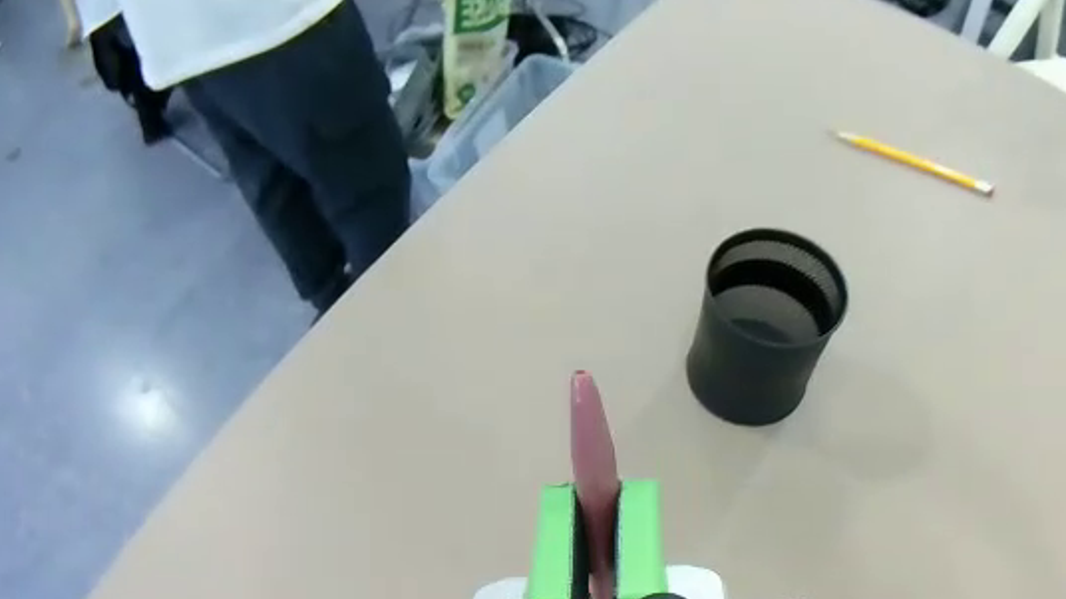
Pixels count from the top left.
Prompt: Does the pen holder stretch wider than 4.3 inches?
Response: No

